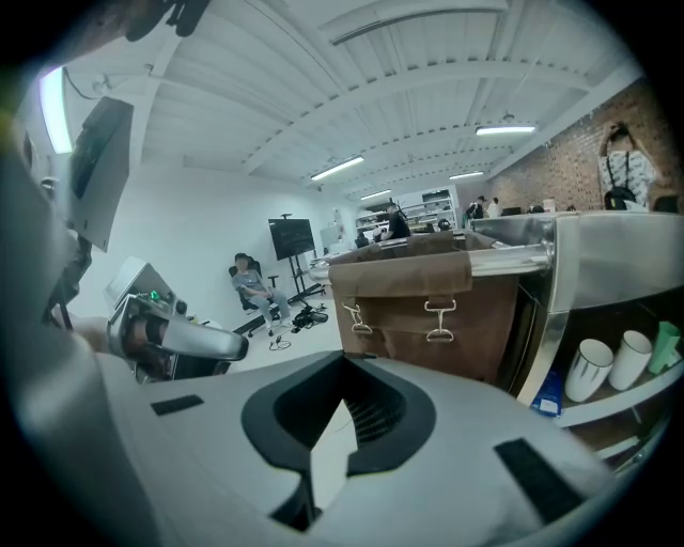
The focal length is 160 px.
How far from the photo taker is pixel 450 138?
94.45 inches

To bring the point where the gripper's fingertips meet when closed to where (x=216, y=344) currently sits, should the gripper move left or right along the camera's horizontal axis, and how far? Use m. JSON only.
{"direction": "left", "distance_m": 0.108}

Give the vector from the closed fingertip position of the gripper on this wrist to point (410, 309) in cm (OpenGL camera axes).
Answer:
(9.4, 0.5, -8.5)

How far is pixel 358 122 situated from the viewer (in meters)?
2.14

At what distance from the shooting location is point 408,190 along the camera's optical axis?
14.194 ft

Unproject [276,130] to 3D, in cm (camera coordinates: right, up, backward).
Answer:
(-107.6, 230.5, -202.4)

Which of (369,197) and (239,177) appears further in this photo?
(369,197)

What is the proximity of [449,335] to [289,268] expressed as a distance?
375.6 centimetres

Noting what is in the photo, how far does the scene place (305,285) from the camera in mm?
3923

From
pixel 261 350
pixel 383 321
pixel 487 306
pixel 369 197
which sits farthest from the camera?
pixel 369 197

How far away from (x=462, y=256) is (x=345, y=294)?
13.6cm

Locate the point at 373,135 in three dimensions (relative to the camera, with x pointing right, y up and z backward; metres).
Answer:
(0.607, 2.627, -2.520)

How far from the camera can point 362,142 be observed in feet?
8.98

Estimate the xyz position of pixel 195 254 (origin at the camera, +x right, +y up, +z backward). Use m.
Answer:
(-2.436, 0.275, -2.110)

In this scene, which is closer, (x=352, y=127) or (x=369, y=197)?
(x=352, y=127)

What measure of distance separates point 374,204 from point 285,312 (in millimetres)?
4137

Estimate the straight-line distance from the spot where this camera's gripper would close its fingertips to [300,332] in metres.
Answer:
2.61

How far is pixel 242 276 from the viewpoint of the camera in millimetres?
2564

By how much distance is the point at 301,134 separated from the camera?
88.29 inches

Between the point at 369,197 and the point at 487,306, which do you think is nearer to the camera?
the point at 487,306

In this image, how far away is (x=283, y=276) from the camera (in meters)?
3.52

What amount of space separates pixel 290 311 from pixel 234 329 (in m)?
1.15

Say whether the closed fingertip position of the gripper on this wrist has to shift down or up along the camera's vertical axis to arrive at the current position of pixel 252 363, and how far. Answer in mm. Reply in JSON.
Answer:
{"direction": "down", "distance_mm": 1195}

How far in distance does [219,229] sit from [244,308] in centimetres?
152.4

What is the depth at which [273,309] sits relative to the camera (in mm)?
2927

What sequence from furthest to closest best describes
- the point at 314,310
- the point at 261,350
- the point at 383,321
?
the point at 314,310 → the point at 261,350 → the point at 383,321

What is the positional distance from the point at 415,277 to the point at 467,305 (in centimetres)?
7.7
